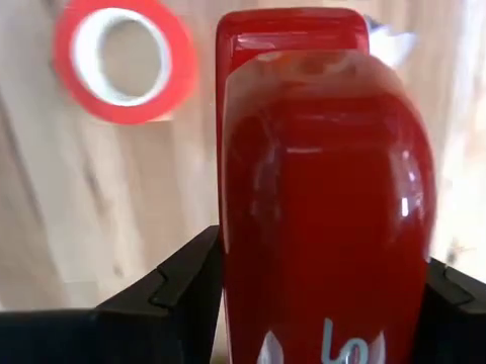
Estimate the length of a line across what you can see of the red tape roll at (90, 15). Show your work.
Real size ≈ 6.5 cm
Edges: (55, 62), (195, 62)
Size in the image = 195 - 55 = 140 px
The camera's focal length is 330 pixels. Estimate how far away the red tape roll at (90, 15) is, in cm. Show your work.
Depth = focal length × real size / size in the image = 330 × 6.5 / 140 = 15.3 cm
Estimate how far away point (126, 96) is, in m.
0.161
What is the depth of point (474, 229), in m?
0.232
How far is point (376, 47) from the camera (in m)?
0.185
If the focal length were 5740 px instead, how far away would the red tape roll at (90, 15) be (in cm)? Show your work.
Depth = focal length × real size / size in the image = 5740 × 6.5 / 140 = 266.5 cm
